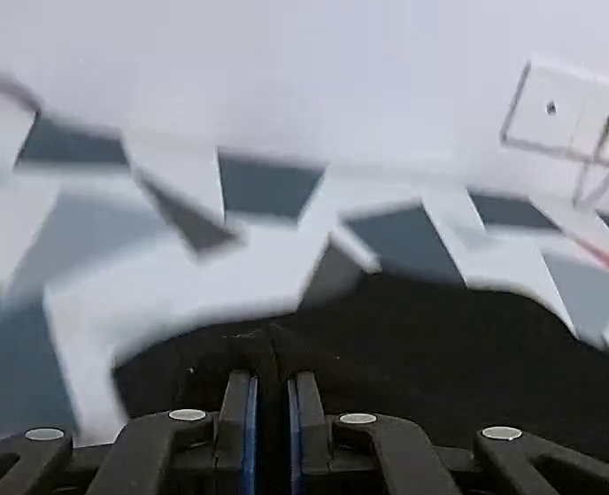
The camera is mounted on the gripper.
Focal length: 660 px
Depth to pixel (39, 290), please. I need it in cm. 42.2
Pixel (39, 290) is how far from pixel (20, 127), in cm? 21.4
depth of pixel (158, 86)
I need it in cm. 59.3
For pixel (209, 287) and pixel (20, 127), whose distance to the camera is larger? pixel (20, 127)
